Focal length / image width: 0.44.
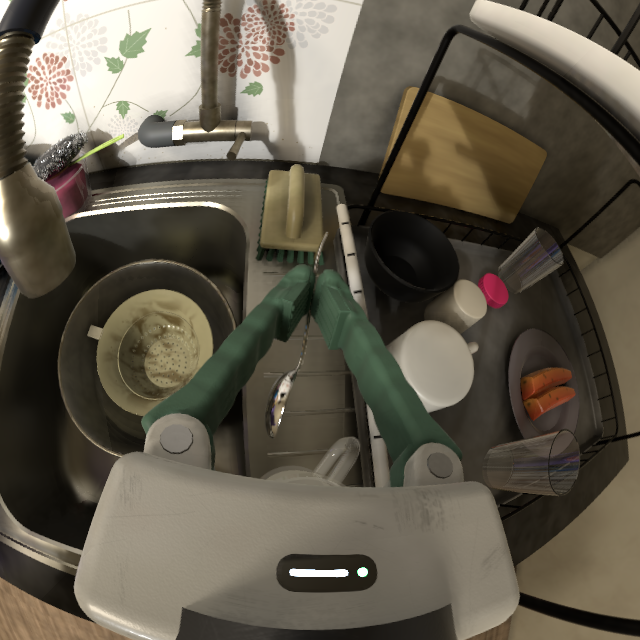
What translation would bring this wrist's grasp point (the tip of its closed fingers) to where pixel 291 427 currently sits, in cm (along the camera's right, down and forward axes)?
(-2.2, 11.8, 7.1)

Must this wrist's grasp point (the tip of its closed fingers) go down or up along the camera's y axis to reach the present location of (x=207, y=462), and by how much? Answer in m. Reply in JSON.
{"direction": "down", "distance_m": 0.055}

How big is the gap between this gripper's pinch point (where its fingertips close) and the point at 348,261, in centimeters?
10.3

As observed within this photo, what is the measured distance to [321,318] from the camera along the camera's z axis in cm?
15.9

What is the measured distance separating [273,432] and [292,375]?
3.7cm

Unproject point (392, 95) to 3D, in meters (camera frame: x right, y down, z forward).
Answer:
(0.102, -0.317, 0.301)

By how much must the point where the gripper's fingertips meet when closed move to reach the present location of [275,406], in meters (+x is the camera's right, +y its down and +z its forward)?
(-0.021, 0.069, -0.019)

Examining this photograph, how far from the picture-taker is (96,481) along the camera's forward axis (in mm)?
298

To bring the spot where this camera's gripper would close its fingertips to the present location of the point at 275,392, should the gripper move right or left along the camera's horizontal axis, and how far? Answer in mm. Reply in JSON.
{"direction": "left", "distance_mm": 22}

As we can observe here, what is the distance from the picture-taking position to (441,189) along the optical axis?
0.410 m

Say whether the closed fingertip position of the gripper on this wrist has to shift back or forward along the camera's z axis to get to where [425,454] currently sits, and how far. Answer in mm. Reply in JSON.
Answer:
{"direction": "back", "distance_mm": 100}

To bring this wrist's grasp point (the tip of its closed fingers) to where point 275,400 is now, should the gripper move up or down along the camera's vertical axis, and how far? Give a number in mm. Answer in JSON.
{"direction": "down", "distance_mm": 66}

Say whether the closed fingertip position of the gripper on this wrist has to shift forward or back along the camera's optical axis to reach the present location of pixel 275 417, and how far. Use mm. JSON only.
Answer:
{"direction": "back", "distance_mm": 20}

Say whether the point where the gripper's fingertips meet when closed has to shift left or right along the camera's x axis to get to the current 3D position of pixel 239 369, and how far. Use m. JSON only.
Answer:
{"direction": "left", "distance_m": 0.026}

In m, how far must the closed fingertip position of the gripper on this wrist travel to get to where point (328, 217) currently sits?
0.224

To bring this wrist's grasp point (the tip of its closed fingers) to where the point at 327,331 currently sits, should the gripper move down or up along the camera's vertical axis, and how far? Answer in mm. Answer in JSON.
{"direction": "down", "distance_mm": 25}

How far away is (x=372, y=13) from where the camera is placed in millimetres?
187

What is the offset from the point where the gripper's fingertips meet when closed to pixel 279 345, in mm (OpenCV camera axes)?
(-36, 44, 102)

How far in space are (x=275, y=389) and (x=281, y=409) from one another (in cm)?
1.3
